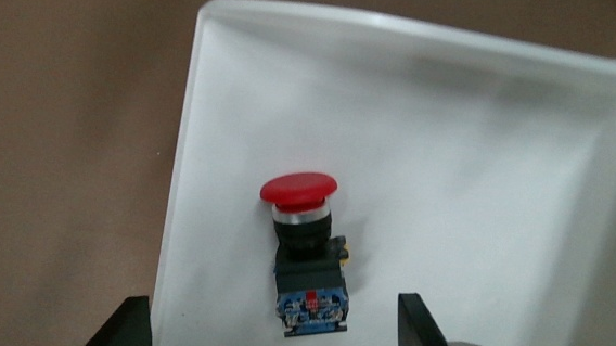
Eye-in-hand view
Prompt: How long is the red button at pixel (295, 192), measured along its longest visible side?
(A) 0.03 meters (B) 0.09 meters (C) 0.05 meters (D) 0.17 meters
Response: (C) 0.05 meters

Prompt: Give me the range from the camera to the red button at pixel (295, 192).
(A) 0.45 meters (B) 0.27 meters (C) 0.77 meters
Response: (B) 0.27 meters

